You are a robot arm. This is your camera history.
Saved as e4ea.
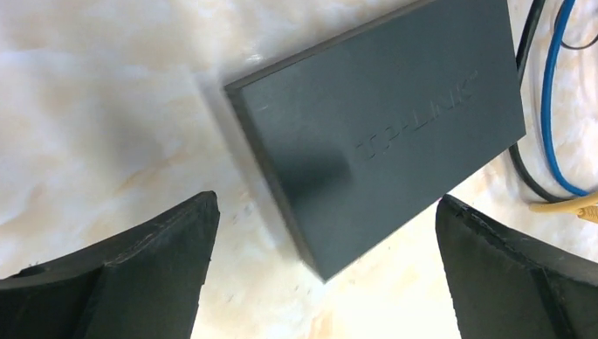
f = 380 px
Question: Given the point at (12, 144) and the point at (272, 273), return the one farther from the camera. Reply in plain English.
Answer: The point at (272, 273), by depth.

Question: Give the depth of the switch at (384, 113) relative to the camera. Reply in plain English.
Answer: About 174 mm.

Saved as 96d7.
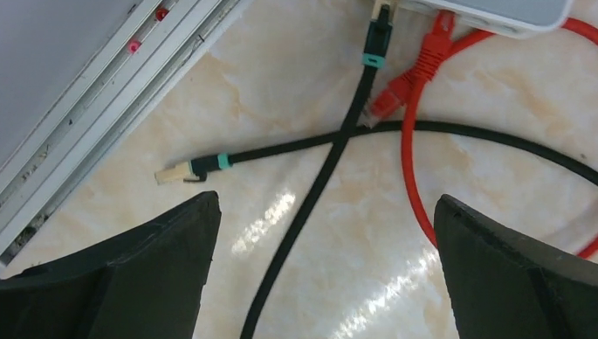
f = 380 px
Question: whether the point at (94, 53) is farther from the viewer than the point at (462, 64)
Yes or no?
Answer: yes

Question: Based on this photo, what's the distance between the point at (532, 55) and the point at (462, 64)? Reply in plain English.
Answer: Estimated: 37 mm.

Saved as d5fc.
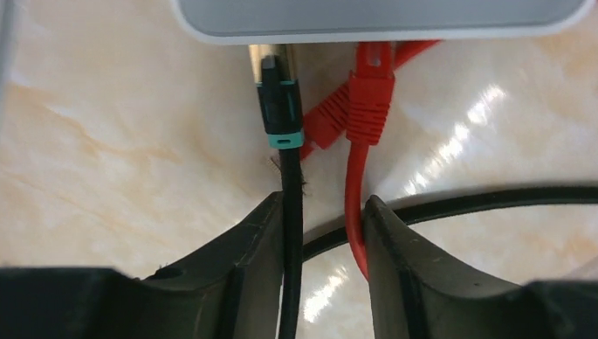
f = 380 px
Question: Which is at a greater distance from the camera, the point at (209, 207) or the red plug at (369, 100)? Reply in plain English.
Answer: The point at (209, 207) sits farther back.

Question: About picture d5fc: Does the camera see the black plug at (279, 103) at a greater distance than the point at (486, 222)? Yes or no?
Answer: no

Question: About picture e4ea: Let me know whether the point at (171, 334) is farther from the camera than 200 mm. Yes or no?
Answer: no

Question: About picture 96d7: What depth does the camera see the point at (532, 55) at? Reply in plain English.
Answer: Its depth is about 192 mm.

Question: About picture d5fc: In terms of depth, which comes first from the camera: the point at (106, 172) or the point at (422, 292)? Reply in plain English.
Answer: The point at (422, 292), it seems.

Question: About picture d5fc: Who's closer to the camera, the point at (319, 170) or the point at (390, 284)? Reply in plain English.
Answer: The point at (390, 284) is closest.

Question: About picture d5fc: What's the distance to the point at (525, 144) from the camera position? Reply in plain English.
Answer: It's 131 mm away.

